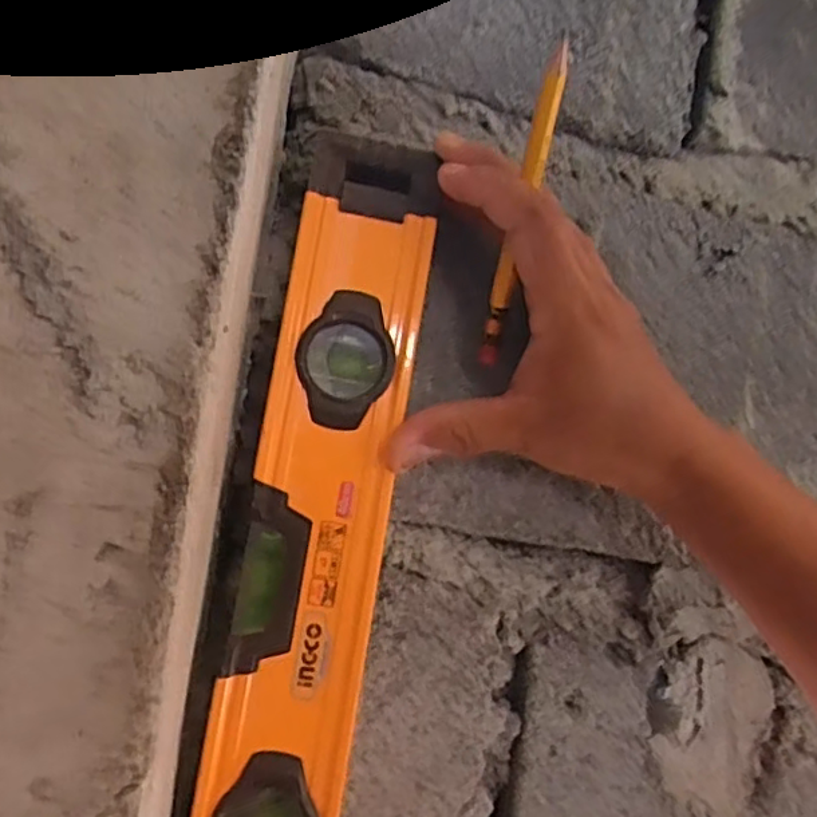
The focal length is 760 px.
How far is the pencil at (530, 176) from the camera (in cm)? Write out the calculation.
Opposite edges: (565, 39), (486, 366)
True span parallel to the image plane ≈ 14.4 cm
Span in pixels = √((565 − 486)² + (366 − 39)²) = 336 px
Distance from the camera = focal length × true span / span in pixels = 760 × 14.4 / 336 = 32.6 cm
